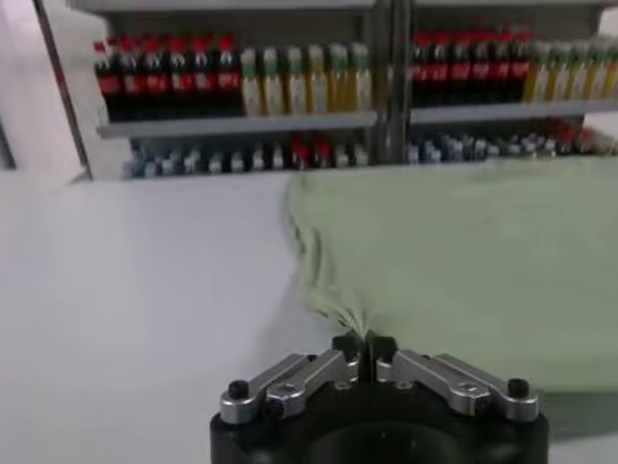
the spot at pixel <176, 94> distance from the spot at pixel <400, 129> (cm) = 71
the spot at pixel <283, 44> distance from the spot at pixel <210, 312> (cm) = 145
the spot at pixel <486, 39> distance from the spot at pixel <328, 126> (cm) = 60
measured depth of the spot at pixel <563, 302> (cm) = 32
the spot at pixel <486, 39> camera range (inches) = 54
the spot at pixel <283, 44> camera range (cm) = 159
